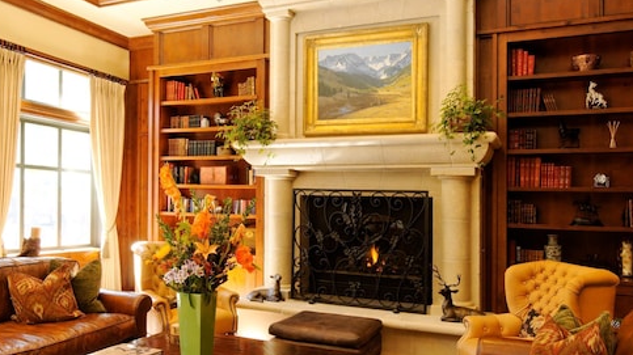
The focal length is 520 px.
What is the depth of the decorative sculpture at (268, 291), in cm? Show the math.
Endpoints: (246, 297), (284, 297)
Real span ≈ 34.5 cm
Span in pixels = 284 - 246 = 38 px
Distance from the camera = focal length · real span / span in pixels = 520 · 34.5 / 38 = 472.1 cm
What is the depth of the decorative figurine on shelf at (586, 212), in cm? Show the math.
Endpoints: (571, 222), (602, 222)
Real span ≈ 26.0 cm
Span in pixels = 602 - 571 = 31 px
Distance from the camera = focal length · real span / span in pixels = 520 · 26.0 / 31 = 436.1 cm
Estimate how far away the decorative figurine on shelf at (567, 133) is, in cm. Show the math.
Endpoints: (563, 122), (563, 147)
Real span ≈ 21.2 cm
Span in pixels = 147 - 122 = 25 px
Distance from the camera = focal length · real span / span in pixels = 520 · 21.2 / 25 = 441.0 cm
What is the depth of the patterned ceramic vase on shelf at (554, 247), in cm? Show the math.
Endpoints: (553, 234), (553, 260)
Real span ≈ 22.0 cm
Span in pixels = 260 - 234 = 26 px
Distance from the camera = focal length · real span / span in pixels = 520 · 22.0 / 26 = 440.0 cm
